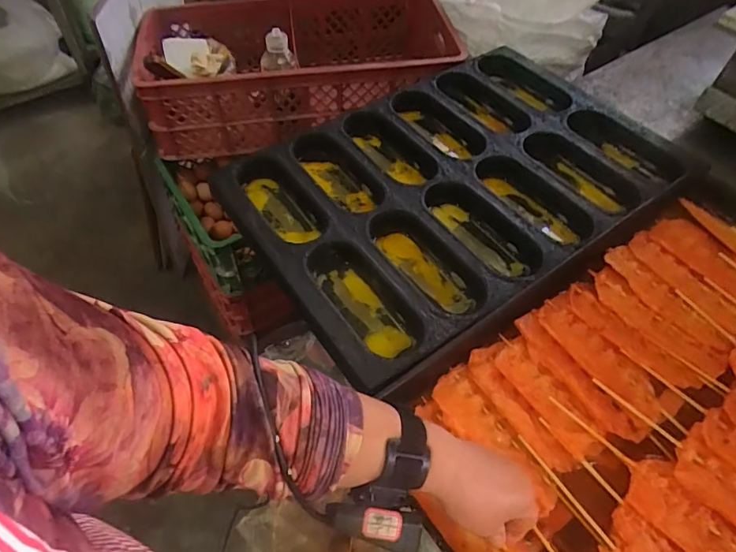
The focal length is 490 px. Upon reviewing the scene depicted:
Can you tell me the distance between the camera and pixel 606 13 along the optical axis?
107.0cm

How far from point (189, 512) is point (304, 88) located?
3.295 feet

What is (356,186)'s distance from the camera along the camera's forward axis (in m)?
0.72

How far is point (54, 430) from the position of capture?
18.1 cm

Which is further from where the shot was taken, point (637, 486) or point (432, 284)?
point (432, 284)

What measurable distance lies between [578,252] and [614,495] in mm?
276

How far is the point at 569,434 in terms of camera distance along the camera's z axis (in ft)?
1.69

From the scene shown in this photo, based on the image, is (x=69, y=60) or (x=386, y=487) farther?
(x=69, y=60)

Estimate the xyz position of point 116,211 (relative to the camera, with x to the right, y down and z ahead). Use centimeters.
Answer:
(-78.8, -20.1, 146.2)

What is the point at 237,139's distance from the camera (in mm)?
990

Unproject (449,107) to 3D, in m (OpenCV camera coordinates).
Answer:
(0.129, -0.273, 0.799)

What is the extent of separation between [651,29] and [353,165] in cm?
111.6

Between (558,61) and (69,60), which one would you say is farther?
(69,60)

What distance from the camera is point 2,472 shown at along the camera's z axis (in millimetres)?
159

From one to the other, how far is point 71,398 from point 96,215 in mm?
1566

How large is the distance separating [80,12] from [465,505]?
74.62 inches

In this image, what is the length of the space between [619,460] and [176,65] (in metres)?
1.01

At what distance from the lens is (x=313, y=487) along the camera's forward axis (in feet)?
1.10

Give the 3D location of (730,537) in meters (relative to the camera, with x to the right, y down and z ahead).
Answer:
(0.329, 0.239, 0.471)

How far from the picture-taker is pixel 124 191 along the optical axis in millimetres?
1507

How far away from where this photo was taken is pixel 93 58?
165.9cm

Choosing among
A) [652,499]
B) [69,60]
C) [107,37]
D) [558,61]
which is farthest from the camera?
[69,60]

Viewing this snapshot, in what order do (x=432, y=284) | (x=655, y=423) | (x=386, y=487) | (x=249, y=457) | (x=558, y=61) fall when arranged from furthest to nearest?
(x=558, y=61) > (x=432, y=284) > (x=655, y=423) > (x=386, y=487) > (x=249, y=457)
